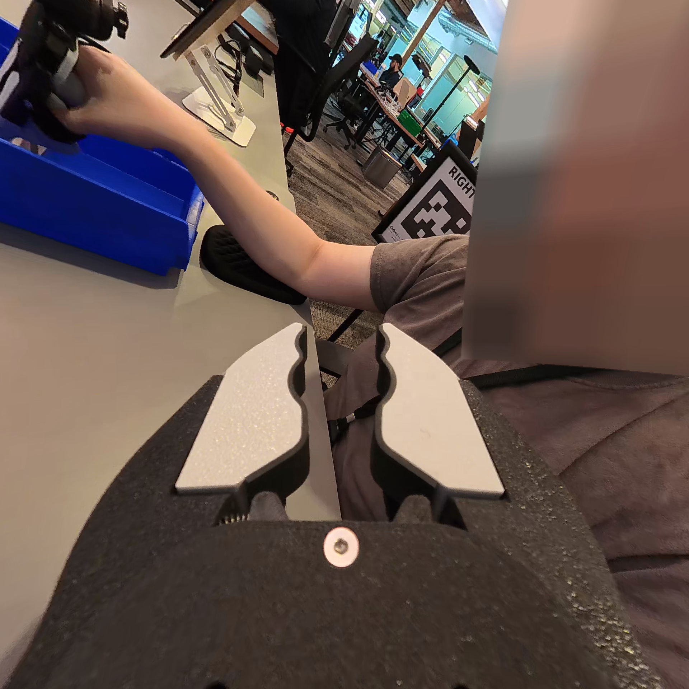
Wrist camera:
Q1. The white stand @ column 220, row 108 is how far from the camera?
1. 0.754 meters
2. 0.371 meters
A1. 1. 0.754 meters

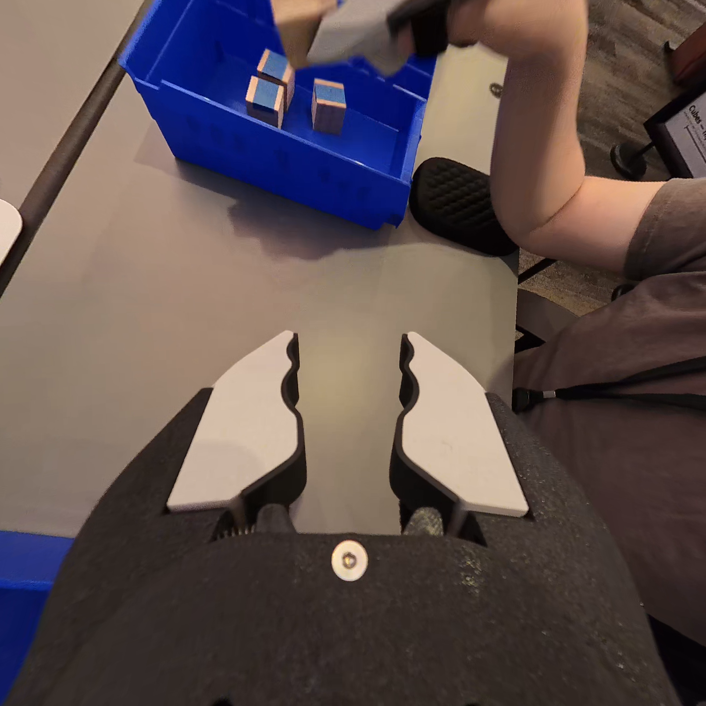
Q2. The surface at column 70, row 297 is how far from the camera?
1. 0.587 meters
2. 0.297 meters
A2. 2. 0.297 meters

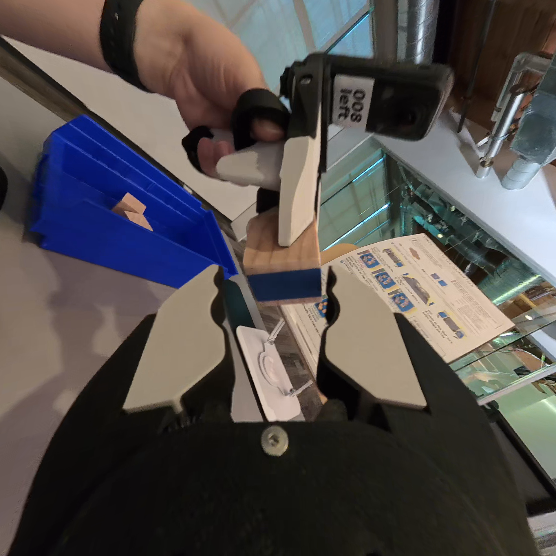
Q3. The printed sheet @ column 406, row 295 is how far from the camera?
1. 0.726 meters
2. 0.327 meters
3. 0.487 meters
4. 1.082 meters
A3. 3. 0.487 meters

